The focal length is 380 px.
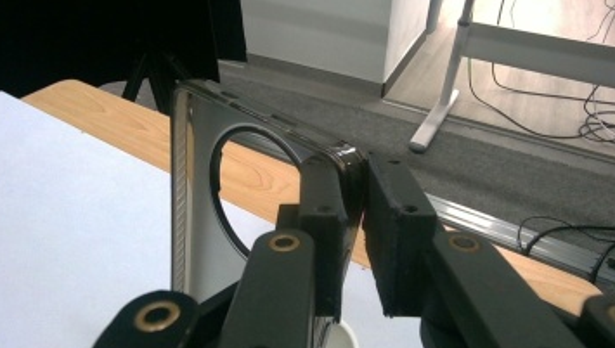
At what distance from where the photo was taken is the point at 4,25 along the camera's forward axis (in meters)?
1.040

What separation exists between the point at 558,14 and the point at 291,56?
1.846 meters

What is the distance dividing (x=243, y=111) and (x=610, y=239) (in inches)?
57.04

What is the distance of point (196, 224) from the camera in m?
0.165

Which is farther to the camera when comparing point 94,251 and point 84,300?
point 94,251

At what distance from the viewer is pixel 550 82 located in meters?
1.856

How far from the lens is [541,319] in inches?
2.04

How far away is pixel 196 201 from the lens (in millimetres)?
160

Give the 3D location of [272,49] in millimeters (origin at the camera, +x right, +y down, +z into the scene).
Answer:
(-172, -626, 1877)

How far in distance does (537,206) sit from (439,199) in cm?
33.5

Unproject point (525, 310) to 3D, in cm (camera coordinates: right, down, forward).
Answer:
(3.1, 2.0, 5.3)

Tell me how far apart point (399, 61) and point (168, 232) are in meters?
1.713

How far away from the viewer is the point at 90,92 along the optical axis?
1.998ft

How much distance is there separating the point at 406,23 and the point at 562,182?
3.186ft

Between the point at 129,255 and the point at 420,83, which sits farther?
the point at 420,83

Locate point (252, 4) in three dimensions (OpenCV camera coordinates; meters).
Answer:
(-0.261, -0.806, 1.771)

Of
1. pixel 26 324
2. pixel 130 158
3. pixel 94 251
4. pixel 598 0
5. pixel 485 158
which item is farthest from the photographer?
pixel 598 0

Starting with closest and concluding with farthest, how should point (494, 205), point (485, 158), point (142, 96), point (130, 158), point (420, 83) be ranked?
point (130, 158) < point (494, 205) < point (485, 158) < point (142, 96) < point (420, 83)

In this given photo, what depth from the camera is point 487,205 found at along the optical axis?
1.262 metres

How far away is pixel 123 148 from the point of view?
501mm

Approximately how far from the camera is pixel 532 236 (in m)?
1.162

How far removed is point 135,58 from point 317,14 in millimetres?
778

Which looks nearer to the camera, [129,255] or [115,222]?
[129,255]
